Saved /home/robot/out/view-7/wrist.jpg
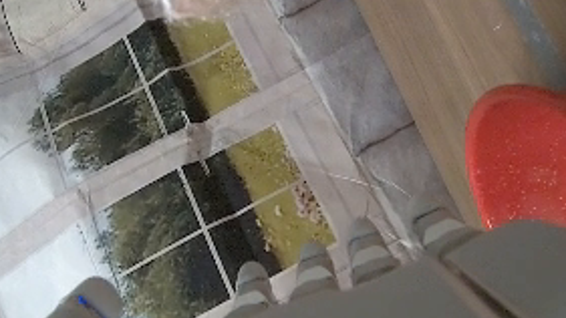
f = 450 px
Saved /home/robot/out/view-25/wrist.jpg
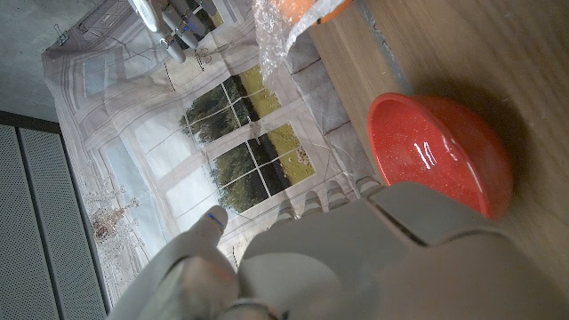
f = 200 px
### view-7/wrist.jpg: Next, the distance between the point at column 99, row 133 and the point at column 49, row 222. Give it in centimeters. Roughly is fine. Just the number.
11

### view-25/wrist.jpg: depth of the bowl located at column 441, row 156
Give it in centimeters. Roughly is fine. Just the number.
22

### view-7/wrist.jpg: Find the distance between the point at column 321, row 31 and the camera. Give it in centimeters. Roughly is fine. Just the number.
55

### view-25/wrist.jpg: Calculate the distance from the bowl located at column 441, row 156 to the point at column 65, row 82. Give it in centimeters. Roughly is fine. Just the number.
101

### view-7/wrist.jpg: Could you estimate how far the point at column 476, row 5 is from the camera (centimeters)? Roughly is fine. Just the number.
31

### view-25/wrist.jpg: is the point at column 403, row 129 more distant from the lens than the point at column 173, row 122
no

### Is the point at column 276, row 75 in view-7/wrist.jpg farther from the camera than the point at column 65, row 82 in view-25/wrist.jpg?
no

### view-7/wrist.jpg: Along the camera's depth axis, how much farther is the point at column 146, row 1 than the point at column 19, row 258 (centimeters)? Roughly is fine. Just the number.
8

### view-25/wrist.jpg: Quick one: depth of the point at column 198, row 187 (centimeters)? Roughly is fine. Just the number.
51

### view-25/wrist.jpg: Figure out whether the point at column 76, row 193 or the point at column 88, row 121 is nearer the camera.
point at column 88, row 121

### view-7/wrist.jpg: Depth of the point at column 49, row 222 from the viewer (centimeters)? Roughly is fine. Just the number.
49

